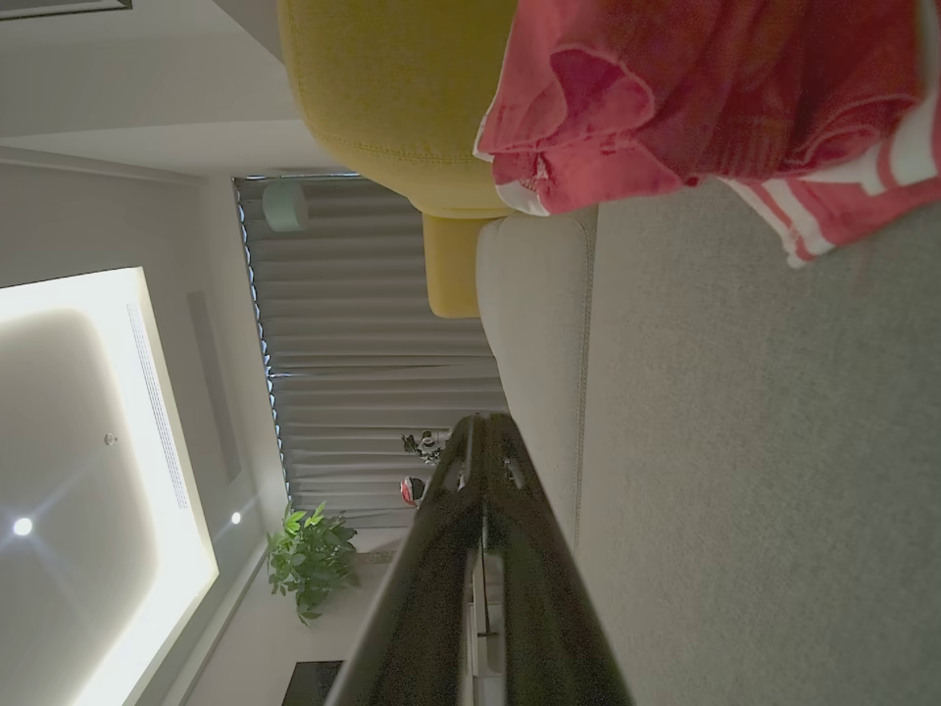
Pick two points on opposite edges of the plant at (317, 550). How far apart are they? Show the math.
Physical span: about 70.7 cm
Endpoints: (271, 589), (345, 527)
Span in pixels = sqrt((345 - 271)^2 + (589 - 527)^2) = 97 px
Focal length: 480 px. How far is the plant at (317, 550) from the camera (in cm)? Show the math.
Distance from the camera = focal length * physical span / span in pixels = 480 * 70.7 / 97 = 349.9 cm
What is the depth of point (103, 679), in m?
2.689
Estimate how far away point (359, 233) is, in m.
3.668
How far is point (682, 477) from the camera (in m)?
0.240
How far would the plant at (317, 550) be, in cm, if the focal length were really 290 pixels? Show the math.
Distance from the camera = focal length * physical span / span in pixels = 290 * 70.7 / 97 = 211.4 cm
